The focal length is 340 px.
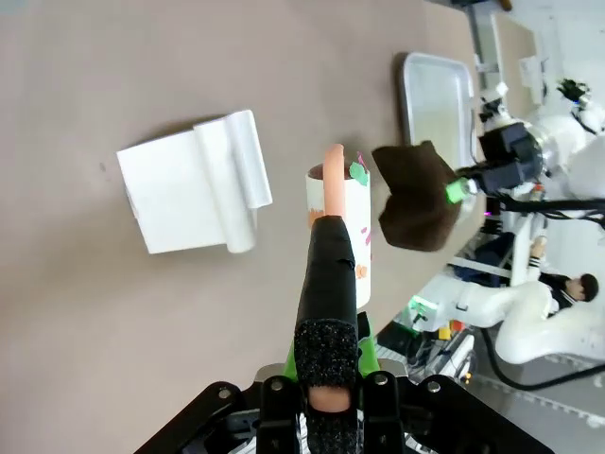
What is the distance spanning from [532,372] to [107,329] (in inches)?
158.44

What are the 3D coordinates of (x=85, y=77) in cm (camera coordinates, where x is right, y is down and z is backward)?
(-19.2, -13.7, -23.8)

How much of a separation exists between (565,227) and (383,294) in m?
3.65

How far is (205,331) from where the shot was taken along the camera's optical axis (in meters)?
0.37

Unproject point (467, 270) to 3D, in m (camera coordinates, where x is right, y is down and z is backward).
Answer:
(1.260, 0.300, -2.406)

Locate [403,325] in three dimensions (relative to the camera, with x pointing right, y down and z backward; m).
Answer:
(0.280, 0.262, -0.903)

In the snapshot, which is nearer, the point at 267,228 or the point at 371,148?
the point at 267,228

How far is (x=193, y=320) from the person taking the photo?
35.9cm

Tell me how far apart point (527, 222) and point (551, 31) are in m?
2.33

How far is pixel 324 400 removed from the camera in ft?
0.32

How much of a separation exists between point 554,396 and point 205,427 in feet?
12.66

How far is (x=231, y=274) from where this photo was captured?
0.38m

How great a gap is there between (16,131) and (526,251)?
2.54m

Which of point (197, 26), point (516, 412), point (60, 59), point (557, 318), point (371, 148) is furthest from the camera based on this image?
point (516, 412)

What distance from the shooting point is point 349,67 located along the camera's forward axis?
0.45m

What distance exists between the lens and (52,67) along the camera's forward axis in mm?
215

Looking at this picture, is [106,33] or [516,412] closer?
[106,33]

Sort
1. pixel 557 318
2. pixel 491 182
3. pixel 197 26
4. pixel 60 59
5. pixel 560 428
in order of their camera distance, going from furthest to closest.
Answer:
1. pixel 560 428
2. pixel 557 318
3. pixel 491 182
4. pixel 197 26
5. pixel 60 59

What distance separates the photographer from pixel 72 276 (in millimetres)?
263

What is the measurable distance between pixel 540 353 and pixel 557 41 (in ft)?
11.45

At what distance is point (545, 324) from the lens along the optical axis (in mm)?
688

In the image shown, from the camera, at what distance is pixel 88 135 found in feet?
0.83

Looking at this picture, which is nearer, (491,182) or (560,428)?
(491,182)
